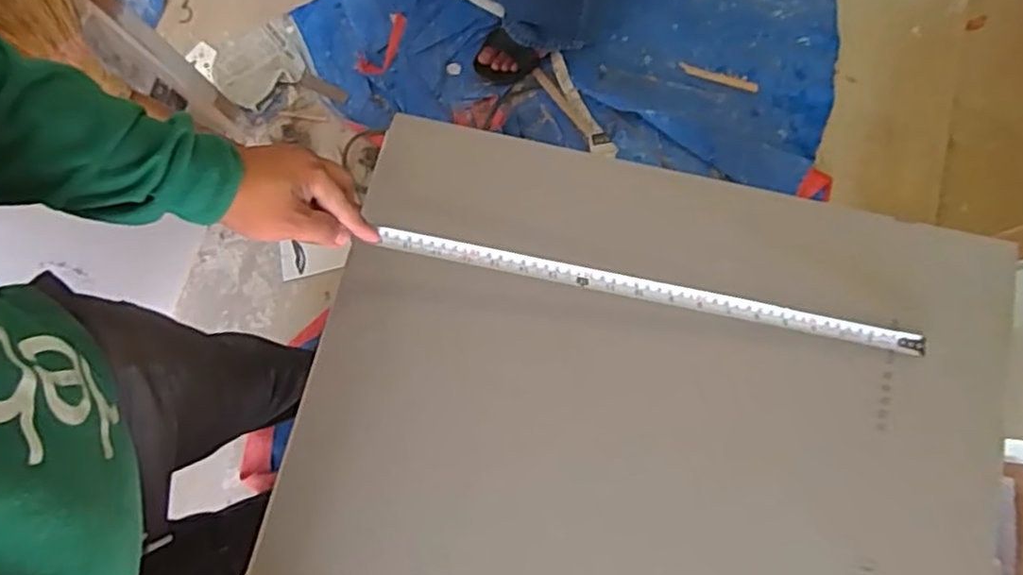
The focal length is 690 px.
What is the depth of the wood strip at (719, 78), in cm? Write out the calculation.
Opposite edges: (679, 66), (759, 88)
True size: about 16.3 cm
Size in the image = sqrt((759 - 679)^2 + (88 - 66)^2) = 83 px
Distance from the camera = focal length * true size / size in the image = 690 * 16.3 / 83 = 135.5 cm
